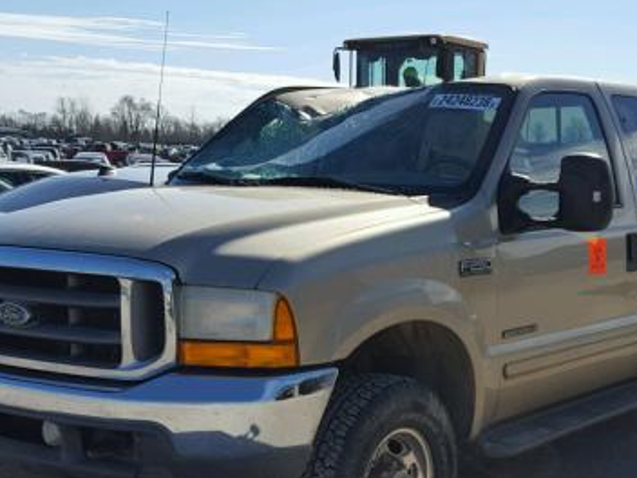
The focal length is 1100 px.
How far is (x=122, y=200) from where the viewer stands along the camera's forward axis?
453 cm

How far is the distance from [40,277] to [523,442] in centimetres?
211

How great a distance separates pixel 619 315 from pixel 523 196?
1083 mm

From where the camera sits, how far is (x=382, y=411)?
3867mm

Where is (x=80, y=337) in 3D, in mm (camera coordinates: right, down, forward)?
(-799, 333, 3725)

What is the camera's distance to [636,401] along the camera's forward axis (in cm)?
550

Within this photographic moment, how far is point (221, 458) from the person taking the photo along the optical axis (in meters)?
3.49

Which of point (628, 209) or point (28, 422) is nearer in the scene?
point (28, 422)

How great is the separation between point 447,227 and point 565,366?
3.81 feet

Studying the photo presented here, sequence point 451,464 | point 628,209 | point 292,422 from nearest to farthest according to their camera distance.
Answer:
point 292,422 < point 451,464 < point 628,209

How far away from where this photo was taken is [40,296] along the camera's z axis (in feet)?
12.7

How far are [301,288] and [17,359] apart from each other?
109cm

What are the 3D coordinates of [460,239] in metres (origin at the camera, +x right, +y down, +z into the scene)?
(0.56, 0.00, 4.29)

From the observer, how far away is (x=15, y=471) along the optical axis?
386cm

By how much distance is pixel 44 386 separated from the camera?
149 inches

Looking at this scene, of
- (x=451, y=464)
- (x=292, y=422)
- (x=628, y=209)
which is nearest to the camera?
(x=292, y=422)

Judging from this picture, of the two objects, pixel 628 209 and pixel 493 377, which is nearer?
pixel 493 377

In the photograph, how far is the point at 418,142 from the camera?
16.0ft

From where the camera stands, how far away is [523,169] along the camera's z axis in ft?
15.8

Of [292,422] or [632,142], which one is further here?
[632,142]

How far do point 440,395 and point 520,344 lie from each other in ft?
1.38

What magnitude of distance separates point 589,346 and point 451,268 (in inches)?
48.2

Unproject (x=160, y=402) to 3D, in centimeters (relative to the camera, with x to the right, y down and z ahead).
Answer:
(-50, 52, 351)
